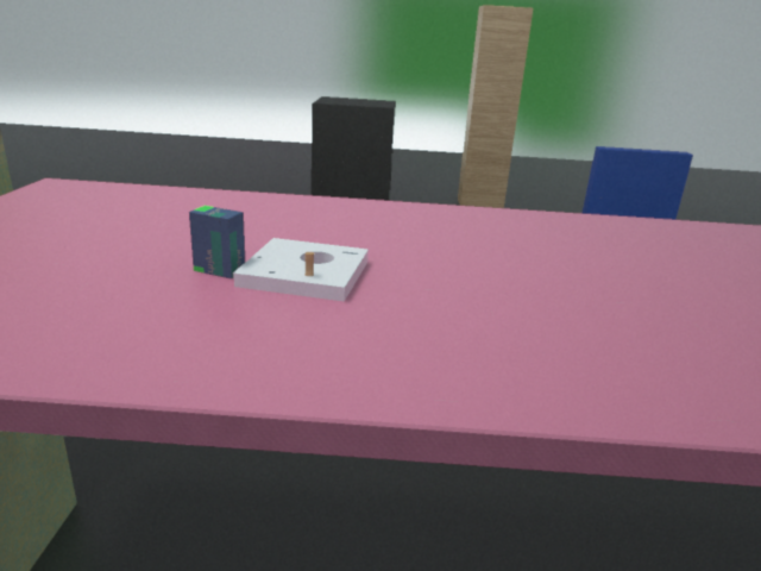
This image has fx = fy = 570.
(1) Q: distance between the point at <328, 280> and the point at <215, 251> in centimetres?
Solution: 12 cm
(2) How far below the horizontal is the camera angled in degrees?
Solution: 24°
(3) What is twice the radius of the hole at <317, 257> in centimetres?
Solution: 4 cm
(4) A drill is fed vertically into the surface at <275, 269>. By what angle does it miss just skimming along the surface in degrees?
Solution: 89°
